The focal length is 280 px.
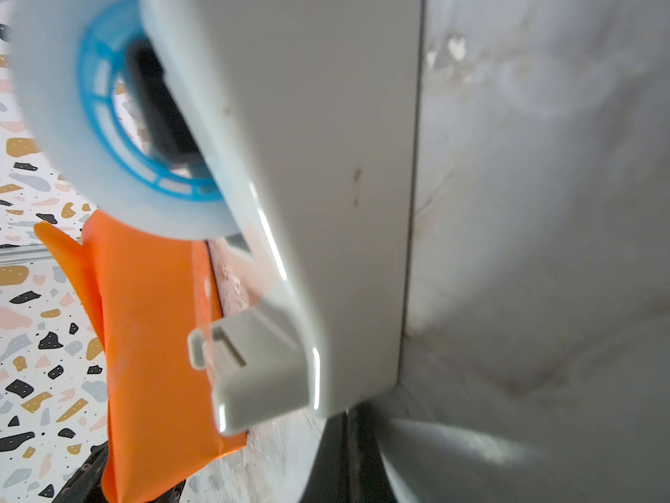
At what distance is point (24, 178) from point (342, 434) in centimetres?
76.8

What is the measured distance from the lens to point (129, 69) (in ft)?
0.164

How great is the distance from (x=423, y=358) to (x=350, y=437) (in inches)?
1.09

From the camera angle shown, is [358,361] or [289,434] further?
[289,434]

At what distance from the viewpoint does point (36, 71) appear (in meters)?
0.045

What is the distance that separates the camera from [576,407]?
45 millimetres

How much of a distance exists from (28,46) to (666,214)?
9.3 centimetres

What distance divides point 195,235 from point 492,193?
61 mm

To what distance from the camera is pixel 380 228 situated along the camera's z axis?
63 mm

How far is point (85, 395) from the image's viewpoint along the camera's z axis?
712 millimetres

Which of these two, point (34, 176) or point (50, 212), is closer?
point (34, 176)

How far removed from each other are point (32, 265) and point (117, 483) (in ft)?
2.750

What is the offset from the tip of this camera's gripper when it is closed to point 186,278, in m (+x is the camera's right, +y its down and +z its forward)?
(-0.123, -0.030, 0.135)

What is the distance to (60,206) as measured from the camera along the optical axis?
25.40 inches

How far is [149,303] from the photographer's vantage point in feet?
0.698

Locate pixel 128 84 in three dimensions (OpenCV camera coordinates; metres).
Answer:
(-0.036, -0.027, 0.051)

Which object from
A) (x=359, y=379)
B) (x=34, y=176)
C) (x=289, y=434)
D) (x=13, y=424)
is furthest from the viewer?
(x=13, y=424)

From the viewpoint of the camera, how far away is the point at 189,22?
4.1 cm

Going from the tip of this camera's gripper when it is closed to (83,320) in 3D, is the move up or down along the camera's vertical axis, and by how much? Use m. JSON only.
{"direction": "down", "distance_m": 0.115}

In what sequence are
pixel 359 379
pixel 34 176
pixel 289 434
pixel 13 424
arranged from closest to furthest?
pixel 359 379
pixel 289 434
pixel 34 176
pixel 13 424

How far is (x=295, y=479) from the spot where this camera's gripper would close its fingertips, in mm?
92

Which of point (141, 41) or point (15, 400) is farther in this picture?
point (15, 400)

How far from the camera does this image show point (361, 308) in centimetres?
6.5

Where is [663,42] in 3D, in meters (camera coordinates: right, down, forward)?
(0.041, -0.024, 0.033)

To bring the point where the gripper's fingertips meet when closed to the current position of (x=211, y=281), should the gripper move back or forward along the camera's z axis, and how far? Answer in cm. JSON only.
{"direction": "forward", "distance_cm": 15.6}

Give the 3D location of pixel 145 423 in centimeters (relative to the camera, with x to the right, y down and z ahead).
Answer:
(-12.6, 10.7, 19.5)

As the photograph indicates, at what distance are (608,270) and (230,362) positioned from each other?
7.4cm
